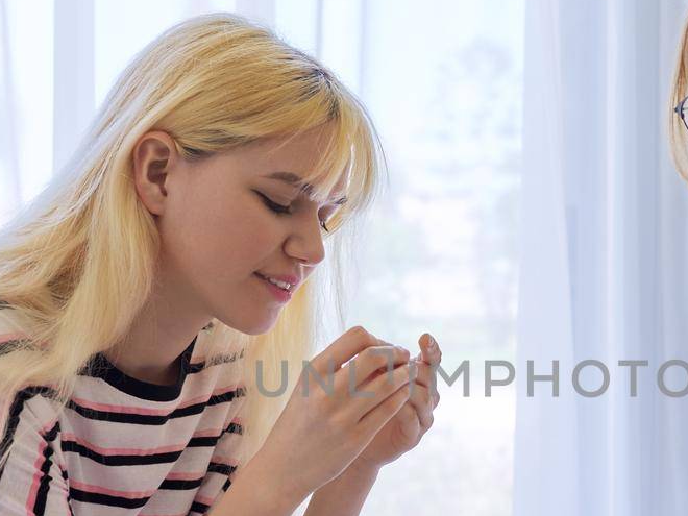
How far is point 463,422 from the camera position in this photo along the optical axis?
2365mm

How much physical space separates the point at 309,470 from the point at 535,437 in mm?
1170

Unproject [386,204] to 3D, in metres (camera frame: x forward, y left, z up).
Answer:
(2.34, -0.07, 0.09)

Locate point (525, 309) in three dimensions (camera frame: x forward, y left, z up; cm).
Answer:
(236, -32, -9)

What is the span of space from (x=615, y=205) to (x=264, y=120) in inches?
47.6

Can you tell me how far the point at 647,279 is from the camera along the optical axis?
8.07 feet

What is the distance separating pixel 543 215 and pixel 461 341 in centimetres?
27

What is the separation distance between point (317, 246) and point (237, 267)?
0.09 m

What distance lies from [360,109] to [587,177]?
1090 millimetres

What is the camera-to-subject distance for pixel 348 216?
59.1 inches

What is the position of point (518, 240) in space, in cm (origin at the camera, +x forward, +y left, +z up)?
(240, -31, 3)

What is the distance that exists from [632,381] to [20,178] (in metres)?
1.11

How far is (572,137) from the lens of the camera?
2.44 metres

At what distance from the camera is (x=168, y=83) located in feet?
4.54

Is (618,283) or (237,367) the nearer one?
(237,367)

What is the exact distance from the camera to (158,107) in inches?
53.8

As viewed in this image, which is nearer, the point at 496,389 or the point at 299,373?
the point at 299,373

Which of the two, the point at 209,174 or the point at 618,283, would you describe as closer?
the point at 209,174

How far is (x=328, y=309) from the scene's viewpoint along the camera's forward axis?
1.68m

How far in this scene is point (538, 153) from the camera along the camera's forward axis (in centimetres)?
239

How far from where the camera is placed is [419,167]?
2356 mm
